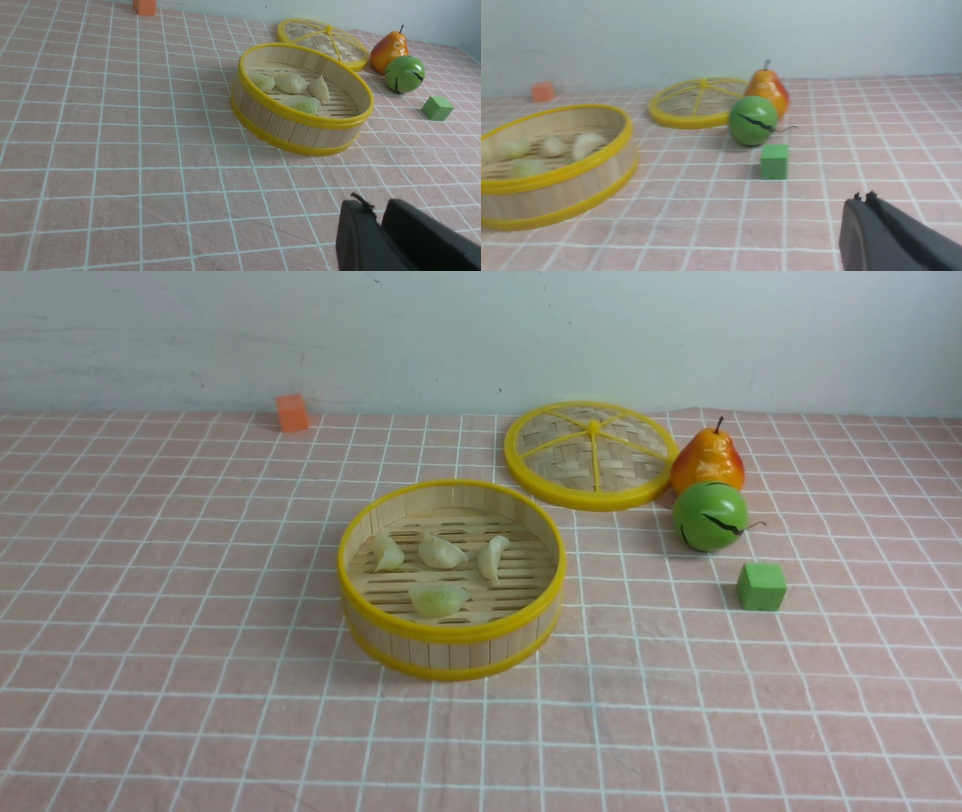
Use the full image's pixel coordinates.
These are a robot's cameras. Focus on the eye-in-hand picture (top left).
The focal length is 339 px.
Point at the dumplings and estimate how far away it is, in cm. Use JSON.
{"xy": [289, 82], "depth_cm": 56.0}
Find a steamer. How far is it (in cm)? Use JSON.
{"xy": [300, 134], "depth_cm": 48.2}
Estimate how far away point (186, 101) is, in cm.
54.0
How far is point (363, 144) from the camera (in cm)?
58.4
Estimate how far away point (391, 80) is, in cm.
70.4
